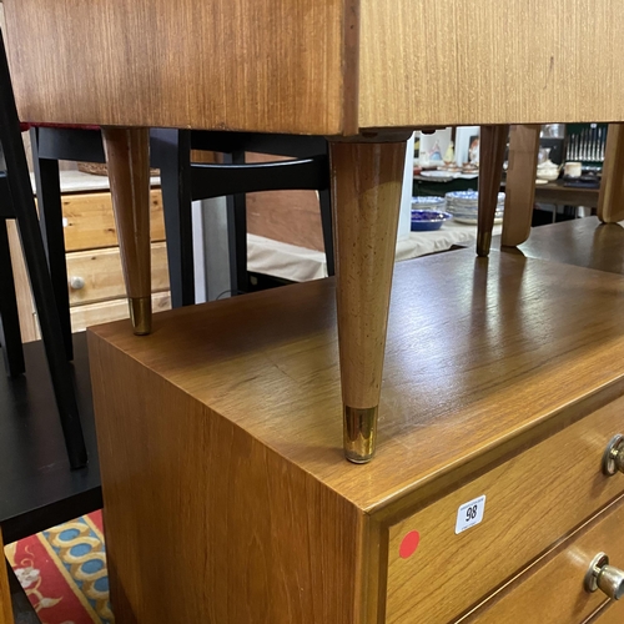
### What's the black chair leg at column 53, row 234's width? Report lengths in m.
0.03 m.

### Let me check the distance from the drawer front at column 101, row 221 to the black chair leg at column 53, row 234.
(A) 1.58 m
(B) 0.44 m
(C) 0.84 m
(D) 0.23 m
(C) 0.84 m

### How far does the camera sit from the black chair leg at column 53, row 234?
(A) 0.41 m
(B) 0.78 m
(C) 1.50 m
(C) 1.50 m

### Estimate the distance from the camera to the drawer front at column 101, row 221.
(A) 5.04 m
(B) 2.32 m
(B) 2.32 m

